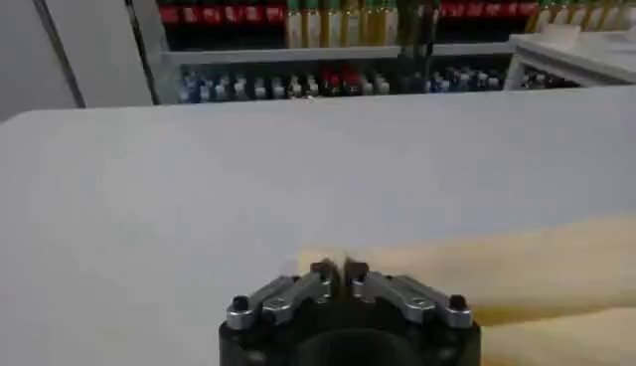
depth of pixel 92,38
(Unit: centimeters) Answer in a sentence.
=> Pixel 92,38 lies at roughly 165.2 centimeters from the camera.
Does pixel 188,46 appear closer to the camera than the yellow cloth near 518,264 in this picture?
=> nope
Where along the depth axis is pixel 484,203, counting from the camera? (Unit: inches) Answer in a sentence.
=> Relative to the camera, pixel 484,203 sits at a depth of 12.6 inches.
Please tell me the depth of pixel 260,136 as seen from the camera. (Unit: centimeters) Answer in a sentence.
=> Pixel 260,136 is at a depth of 44.0 centimeters.
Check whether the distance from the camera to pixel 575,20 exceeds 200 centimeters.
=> nope
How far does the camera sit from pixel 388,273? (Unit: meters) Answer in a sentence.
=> The depth of pixel 388,273 is 0.244 meters.
